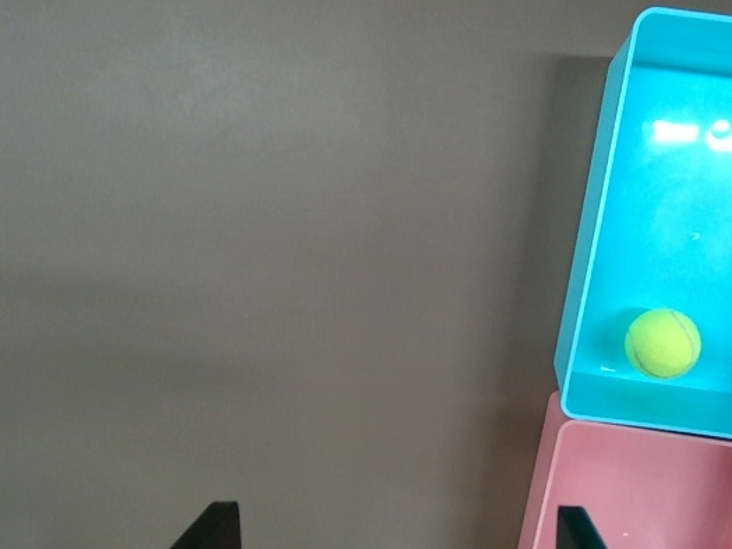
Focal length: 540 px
Prompt: How far off is the yellow-green tennis ball seen at (662,343) from the hand's fingertips?
Response: Something like 388 millimeters.

